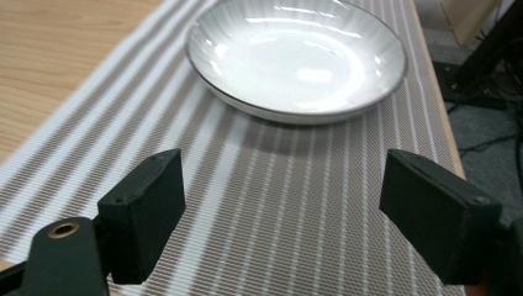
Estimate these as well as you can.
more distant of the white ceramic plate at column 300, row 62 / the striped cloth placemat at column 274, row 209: white ceramic plate
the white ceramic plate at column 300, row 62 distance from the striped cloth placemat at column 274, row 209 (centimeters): 15
